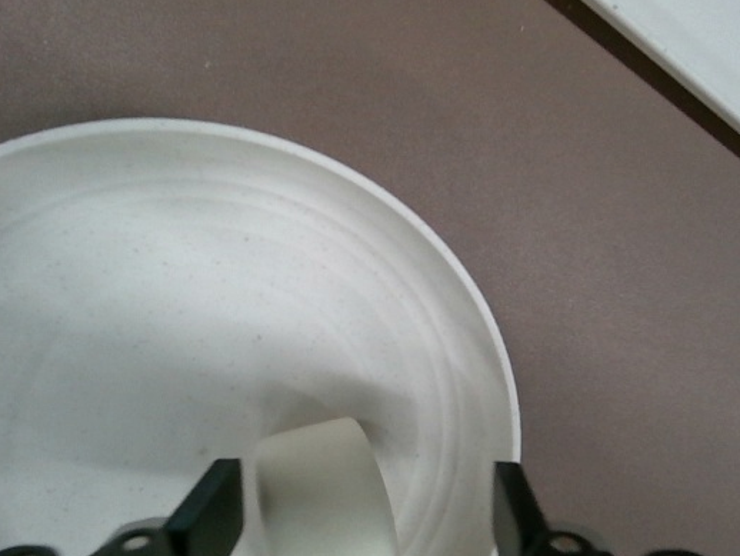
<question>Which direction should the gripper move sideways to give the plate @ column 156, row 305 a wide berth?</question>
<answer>Right.</answer>
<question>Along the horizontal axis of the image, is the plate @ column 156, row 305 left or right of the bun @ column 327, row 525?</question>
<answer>Left.</answer>
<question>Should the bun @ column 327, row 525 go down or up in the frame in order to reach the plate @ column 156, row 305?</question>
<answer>Up.</answer>
